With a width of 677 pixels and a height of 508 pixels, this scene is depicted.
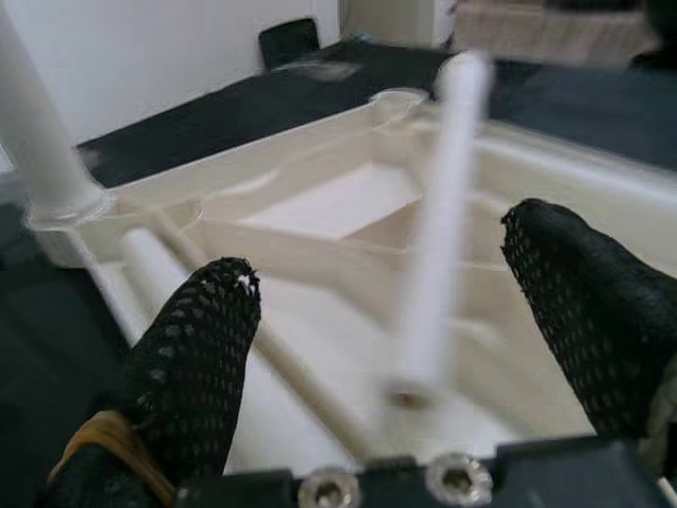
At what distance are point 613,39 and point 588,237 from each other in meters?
1.09

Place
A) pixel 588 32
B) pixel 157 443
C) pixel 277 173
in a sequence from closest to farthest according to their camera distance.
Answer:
pixel 157 443, pixel 277 173, pixel 588 32

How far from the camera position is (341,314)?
215mm

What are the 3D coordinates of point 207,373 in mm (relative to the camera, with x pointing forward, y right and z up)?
(74, -23, -22)

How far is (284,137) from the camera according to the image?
0.34m

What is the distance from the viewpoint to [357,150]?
0.37 metres

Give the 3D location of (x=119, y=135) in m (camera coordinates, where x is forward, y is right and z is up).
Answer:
(0.415, -0.216, 0.110)

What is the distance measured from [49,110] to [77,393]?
15.6 cm

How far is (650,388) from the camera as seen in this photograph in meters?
0.06

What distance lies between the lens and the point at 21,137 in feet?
0.74

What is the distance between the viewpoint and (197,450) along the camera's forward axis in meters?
0.07

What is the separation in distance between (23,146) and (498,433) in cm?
27.2

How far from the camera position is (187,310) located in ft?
0.25

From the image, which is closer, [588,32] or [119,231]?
[119,231]

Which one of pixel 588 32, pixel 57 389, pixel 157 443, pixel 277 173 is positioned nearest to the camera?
pixel 157 443

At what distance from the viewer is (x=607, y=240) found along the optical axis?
7.8cm

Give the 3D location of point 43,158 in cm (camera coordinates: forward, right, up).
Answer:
(23.8, -16.6, 5.1)

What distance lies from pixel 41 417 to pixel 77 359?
3.1 centimetres

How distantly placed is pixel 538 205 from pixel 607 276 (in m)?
0.03

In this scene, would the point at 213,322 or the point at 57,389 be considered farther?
the point at 57,389

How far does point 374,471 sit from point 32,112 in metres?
0.26

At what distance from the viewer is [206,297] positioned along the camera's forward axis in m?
0.08

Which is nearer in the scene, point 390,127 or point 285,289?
point 285,289
